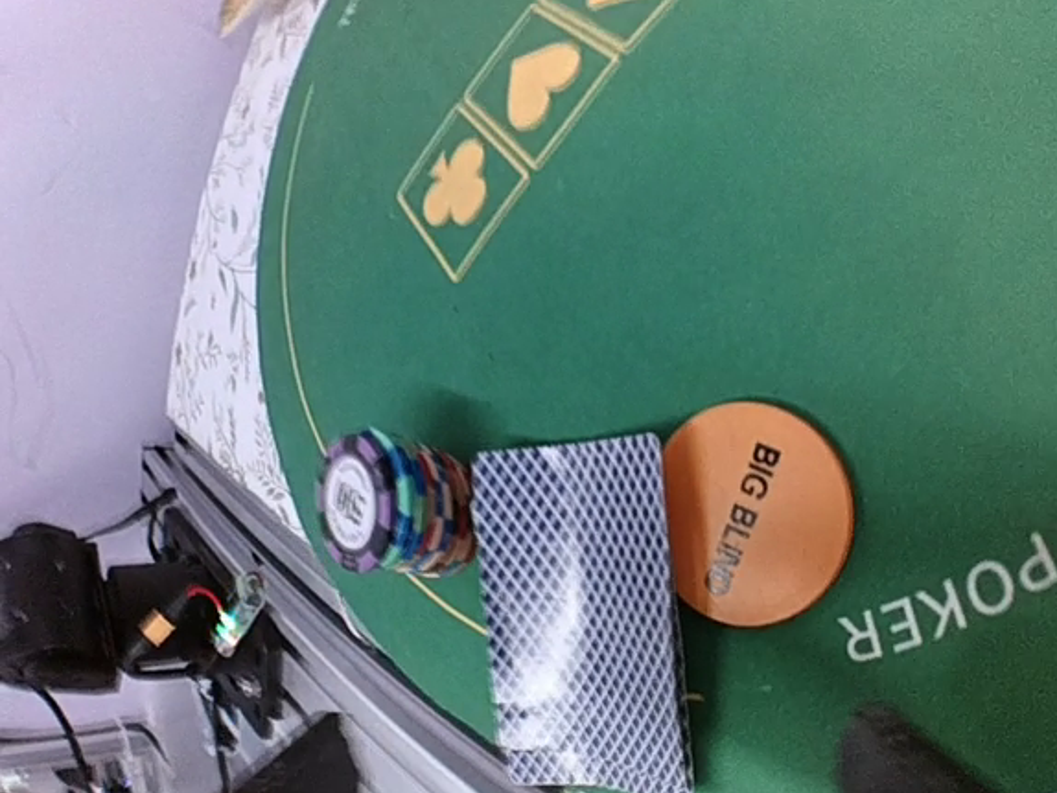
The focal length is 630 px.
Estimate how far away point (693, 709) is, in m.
0.139
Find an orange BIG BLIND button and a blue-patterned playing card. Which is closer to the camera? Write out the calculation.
Orange BIG BLIND button: at (759, 490), depth ≈ 12.9 cm
Blue-patterned playing card: at (571, 517), depth ≈ 15.2 cm
Comparison: 12.9 < 15.2
Closer to the camera: orange BIG BLIND button
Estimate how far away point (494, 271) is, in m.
0.185
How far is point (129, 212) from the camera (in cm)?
39.2
